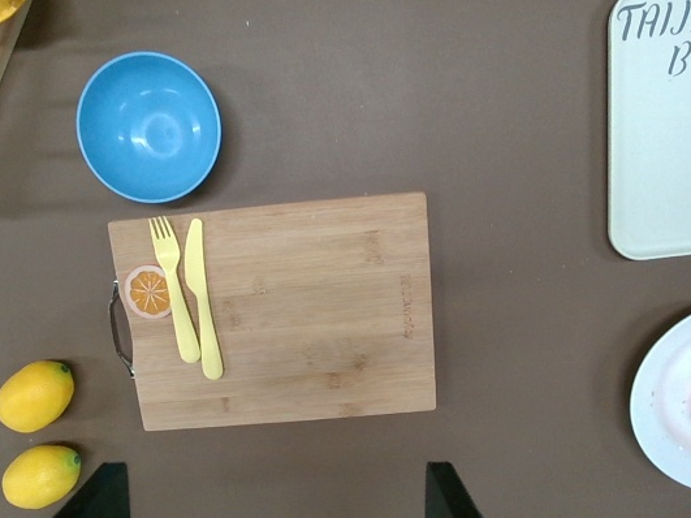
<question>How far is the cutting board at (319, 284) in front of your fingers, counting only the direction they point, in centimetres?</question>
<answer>37.1 cm</answer>
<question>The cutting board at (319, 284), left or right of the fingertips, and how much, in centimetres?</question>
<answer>right: 1.9 cm</answer>
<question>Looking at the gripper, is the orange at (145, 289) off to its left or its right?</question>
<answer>left</answer>
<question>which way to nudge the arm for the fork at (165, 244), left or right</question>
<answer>left</answer>
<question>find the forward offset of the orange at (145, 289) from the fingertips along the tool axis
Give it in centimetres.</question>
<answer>37.2 cm</answer>
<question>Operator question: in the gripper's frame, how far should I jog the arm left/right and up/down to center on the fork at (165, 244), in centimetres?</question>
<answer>left: 14.0 cm; up: 7.1 cm</answer>
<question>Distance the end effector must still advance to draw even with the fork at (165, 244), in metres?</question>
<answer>0.365 m</answer>
